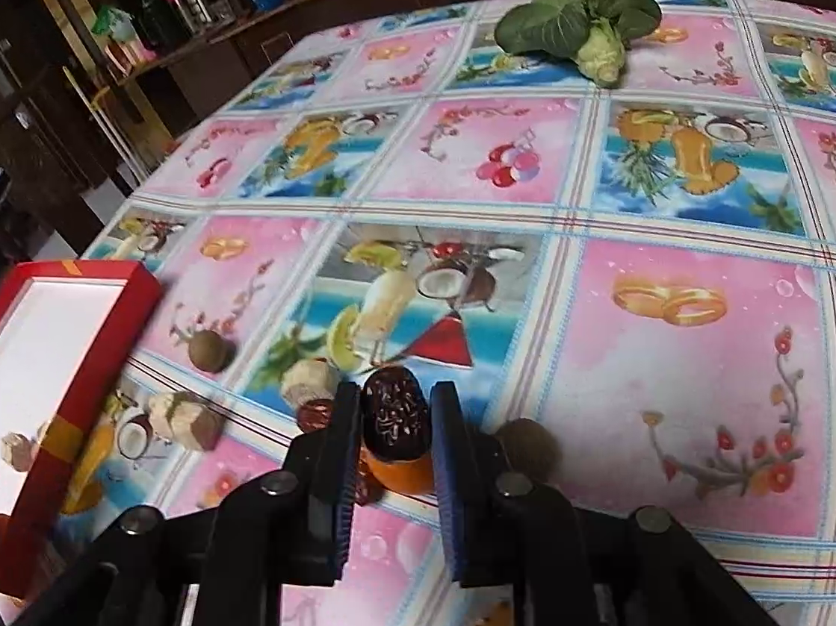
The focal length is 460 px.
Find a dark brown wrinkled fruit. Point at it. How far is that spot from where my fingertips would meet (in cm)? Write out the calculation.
Where the fingertips would meet: at (395, 409), depth ≈ 12.9 cm
Dark brown wrinkled fruit: at (394, 404), depth ≈ 12.0 cm
Forward = object depth − fingertip depth = 12.0 − 12.9 = -0.9 cm
Right of the fingertips ≈ 0.0 cm
Down from the fingertips ≈ -0.4 cm
Distance = √(forward² + right² + down²) = √((-0.9)² + 0.0² + (-0.4)²) = 1.0 cm
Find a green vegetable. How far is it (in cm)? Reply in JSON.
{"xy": [585, 17], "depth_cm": 28.2}
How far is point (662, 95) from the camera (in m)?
0.272
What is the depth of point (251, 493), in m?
0.074
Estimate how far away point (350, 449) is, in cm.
9.1
